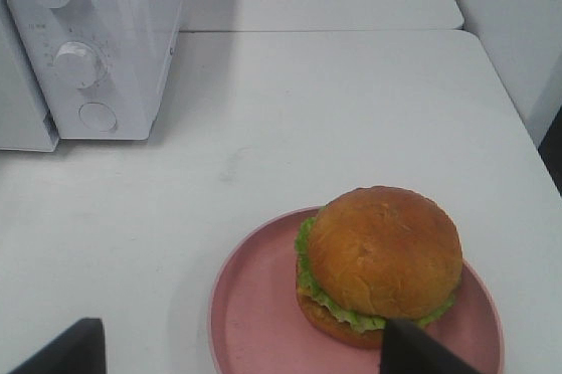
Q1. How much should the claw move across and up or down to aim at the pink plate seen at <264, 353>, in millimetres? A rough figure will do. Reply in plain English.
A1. It needs 20 mm to the right and 154 mm down.

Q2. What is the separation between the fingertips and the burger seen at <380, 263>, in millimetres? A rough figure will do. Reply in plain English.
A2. approx 202 mm

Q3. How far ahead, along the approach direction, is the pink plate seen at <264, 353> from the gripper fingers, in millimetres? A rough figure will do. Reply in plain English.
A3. Looks like 213 mm.

